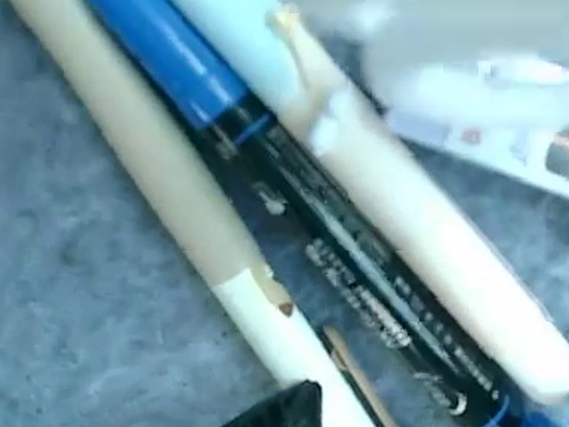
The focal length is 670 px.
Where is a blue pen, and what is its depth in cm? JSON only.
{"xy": [234, 126], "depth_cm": 10.0}
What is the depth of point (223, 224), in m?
0.110
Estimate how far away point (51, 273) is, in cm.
11.7
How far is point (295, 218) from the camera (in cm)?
10.8
